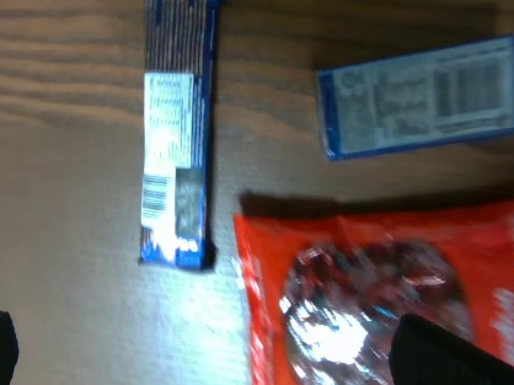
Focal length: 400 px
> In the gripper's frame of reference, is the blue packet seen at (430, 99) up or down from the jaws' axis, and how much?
up by 3.6 centimeters
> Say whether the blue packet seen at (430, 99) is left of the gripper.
no
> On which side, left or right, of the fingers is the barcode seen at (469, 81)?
right
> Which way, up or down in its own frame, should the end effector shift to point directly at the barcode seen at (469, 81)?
up
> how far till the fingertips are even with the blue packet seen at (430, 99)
8.9 centimeters
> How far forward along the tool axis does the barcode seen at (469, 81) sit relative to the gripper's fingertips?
8.9 centimeters
